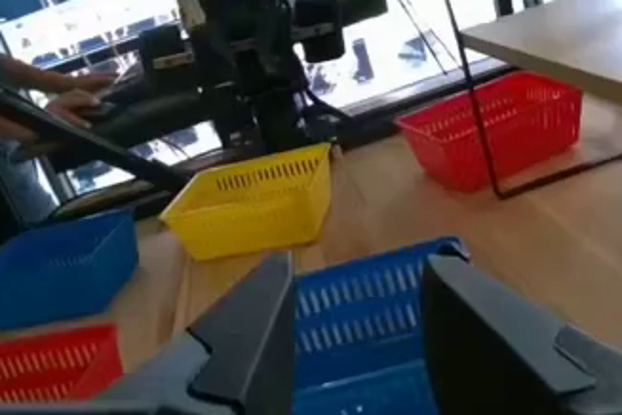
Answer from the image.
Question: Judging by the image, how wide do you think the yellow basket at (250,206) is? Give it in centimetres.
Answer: 15.6 centimetres.

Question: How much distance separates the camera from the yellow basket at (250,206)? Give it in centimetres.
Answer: 56.1 centimetres.

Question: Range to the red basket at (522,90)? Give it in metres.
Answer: 0.618 metres.

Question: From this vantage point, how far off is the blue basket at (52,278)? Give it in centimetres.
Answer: 55.7 centimetres.

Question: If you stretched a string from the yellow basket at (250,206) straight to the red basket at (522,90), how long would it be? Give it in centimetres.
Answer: 29.5 centimetres.

